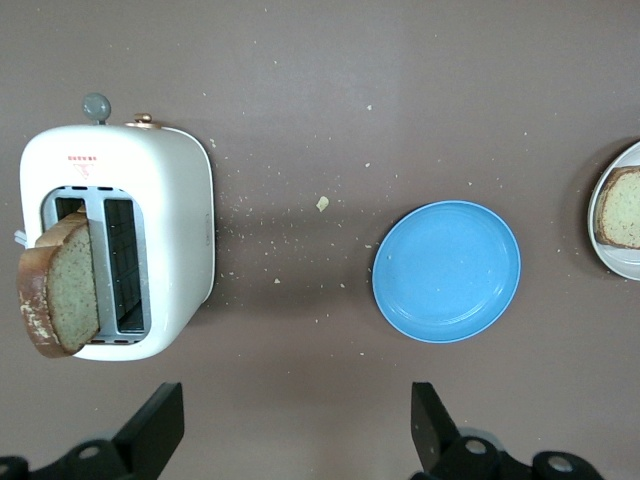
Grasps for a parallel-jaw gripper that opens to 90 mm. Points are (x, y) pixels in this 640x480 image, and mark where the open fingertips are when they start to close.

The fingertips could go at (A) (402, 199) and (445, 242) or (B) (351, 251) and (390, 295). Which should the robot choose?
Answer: A

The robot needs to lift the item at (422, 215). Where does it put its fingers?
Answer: [[377, 231], [416, 256]]

